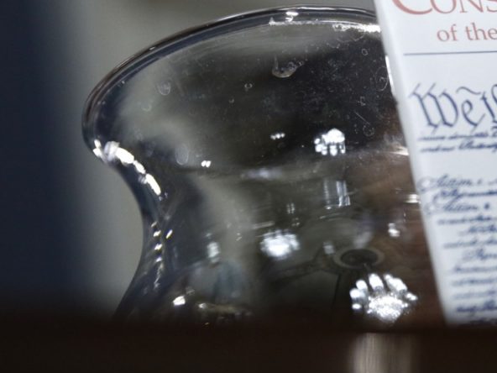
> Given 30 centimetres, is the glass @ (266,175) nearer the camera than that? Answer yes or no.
No
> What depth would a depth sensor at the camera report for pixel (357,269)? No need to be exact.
46 centimetres
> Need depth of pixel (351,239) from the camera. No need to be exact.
47 centimetres
